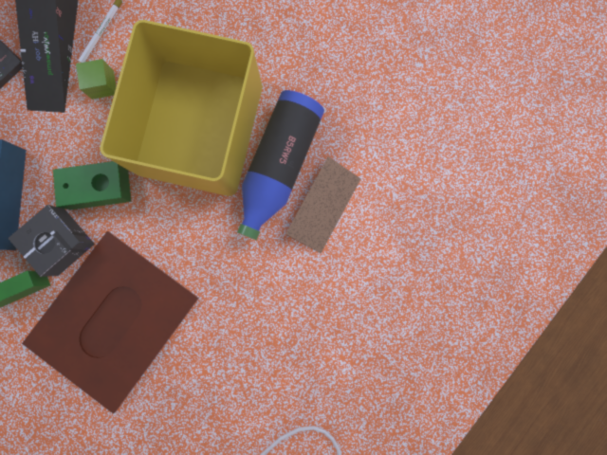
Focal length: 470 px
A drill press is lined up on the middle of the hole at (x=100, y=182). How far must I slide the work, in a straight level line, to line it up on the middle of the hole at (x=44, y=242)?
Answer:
11.0 centimetres.
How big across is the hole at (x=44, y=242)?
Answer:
3.0 centimetres.
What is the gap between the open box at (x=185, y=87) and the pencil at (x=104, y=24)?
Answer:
10.2 centimetres.
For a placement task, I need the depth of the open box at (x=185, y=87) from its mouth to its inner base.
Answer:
11.2 centimetres.
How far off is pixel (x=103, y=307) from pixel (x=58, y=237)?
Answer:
11.7 centimetres.
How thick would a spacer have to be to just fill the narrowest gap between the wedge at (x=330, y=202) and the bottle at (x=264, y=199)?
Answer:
1.9 centimetres.
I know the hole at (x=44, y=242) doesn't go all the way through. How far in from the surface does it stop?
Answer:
0.9 centimetres.
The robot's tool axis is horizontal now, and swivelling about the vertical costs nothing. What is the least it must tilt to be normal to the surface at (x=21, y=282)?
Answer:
90°.
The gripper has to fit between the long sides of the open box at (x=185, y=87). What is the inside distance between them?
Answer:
15.1 centimetres.
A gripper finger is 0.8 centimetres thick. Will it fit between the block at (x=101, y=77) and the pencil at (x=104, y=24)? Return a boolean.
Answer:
True
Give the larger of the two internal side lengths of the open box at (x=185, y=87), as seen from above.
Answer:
17.6 centimetres.
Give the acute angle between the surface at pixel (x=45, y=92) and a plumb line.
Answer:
68°.
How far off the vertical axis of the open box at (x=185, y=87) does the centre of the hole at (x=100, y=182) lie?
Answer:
15.6 centimetres.
